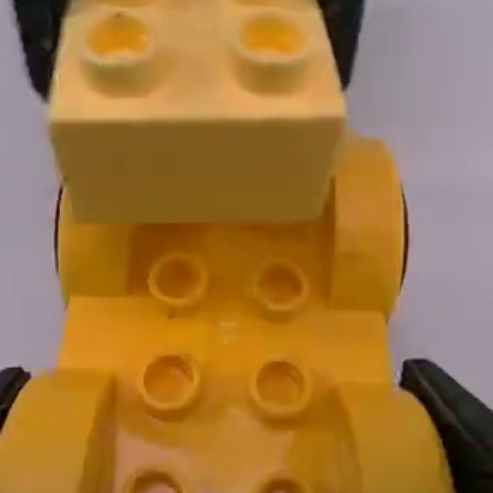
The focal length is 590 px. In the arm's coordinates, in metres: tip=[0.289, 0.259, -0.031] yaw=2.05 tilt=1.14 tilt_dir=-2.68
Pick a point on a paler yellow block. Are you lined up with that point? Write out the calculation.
Paler yellow block: at (196, 102)
Where the gripper would land if it went straight down: (221, 397)
Offset right in the picture ~ -0.005 m
Offset up in the picture ~ 0.014 m
Picture right, in the arm's axes = (cos(yaw), sin(yaw)) = (cos(2.05), sin(2.05)) = (-0.461, 0.887)
Picture up, in the arm's axes = (-sin(yaw), cos(yaw)) = (-0.887, -0.461)
Move = offset right * picture right + offset up * picture up = -0.005 * (-0.461, 0.887) + 0.014 * (-0.887, -0.461) = (-0.010, -0.011) m
Target = tip + move = (0.289, 0.259) + (-0.010, -0.011) = (0.279, 0.248) m
Length of the move = sqrt((-0.010)**2 + (-0.011)**2) = 0.015 m
Lined up (within 0.02 m)? 0.015 < 0.02, so yes
